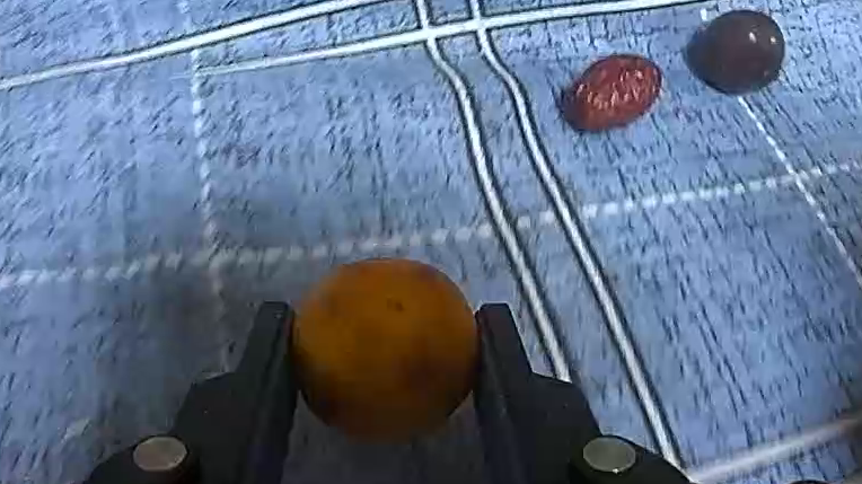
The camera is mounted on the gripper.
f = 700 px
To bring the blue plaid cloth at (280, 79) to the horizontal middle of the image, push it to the right.
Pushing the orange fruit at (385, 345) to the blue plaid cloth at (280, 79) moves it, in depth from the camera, farther
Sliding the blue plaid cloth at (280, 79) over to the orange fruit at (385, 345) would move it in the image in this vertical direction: down.
